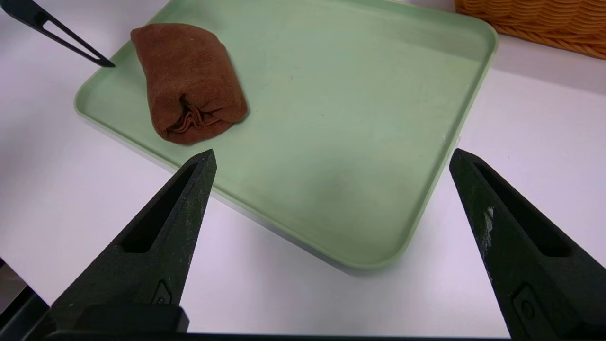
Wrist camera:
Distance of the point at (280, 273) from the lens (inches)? 9.0
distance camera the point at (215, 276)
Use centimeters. 23.5
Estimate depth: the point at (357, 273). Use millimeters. 219
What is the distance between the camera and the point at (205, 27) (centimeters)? 37.6
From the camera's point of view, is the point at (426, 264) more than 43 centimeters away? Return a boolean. False
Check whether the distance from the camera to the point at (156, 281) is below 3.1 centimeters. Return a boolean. False
